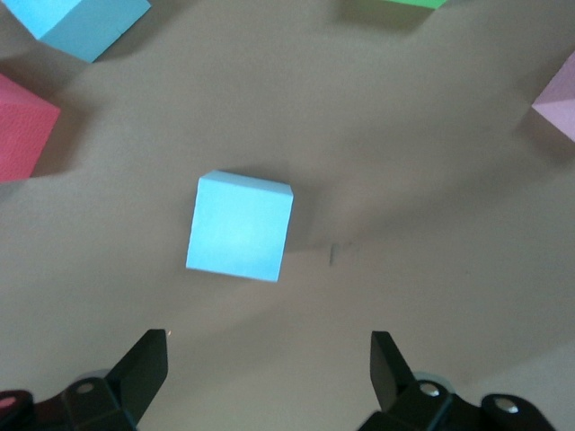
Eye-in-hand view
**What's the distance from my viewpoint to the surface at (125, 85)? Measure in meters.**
0.255 meters

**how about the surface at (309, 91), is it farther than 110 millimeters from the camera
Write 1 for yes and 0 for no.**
1

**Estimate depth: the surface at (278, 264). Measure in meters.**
0.229 meters

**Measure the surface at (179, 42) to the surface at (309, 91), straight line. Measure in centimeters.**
10.1 centimeters

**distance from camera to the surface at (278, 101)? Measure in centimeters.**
26.3 centimeters

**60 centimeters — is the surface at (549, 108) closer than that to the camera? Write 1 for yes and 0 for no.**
1

